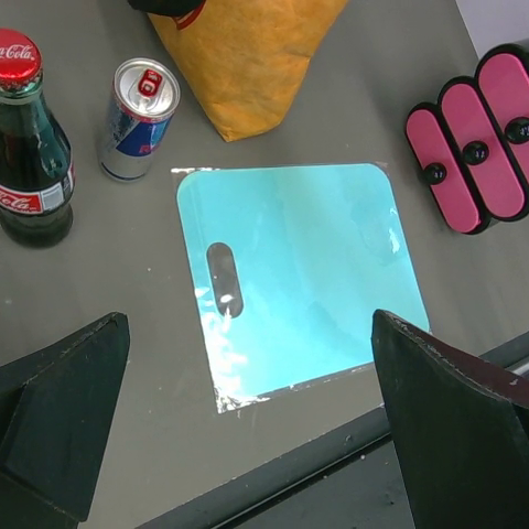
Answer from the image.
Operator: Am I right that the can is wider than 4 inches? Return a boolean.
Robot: False
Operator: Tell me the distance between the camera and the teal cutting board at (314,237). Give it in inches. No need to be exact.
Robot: Approximately 21 inches
